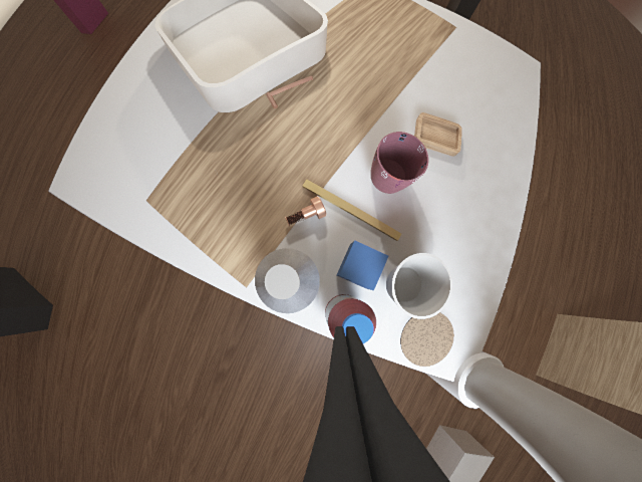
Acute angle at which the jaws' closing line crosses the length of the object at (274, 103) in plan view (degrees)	28 degrees
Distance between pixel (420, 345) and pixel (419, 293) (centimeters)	7.9 cm
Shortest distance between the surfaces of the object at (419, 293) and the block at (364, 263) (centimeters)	1.3 cm
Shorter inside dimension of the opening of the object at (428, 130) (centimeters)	4.4 cm
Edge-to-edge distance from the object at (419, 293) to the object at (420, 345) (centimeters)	1.9 cm
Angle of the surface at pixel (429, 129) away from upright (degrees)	90 degrees
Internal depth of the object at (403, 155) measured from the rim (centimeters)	7.9 cm
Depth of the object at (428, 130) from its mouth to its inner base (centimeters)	1.0 cm
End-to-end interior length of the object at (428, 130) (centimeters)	6.6 cm
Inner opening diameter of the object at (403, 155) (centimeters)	6.5 cm
